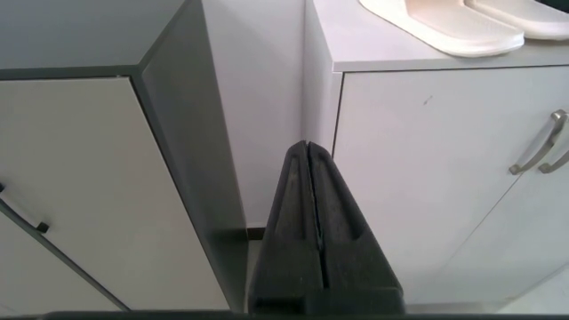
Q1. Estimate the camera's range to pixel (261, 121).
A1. Roughly 64.6cm.

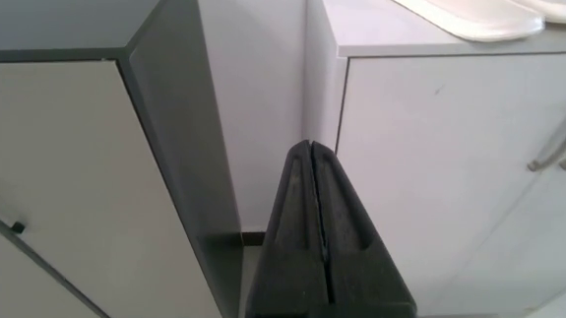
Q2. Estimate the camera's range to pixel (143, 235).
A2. Roughly 42.3cm.

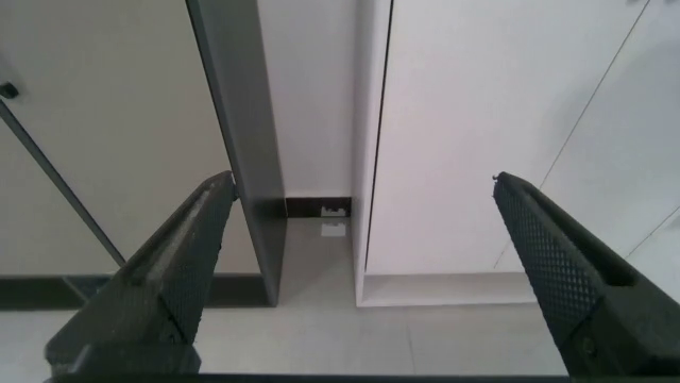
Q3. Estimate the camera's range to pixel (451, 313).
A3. Roughly 74.9cm.

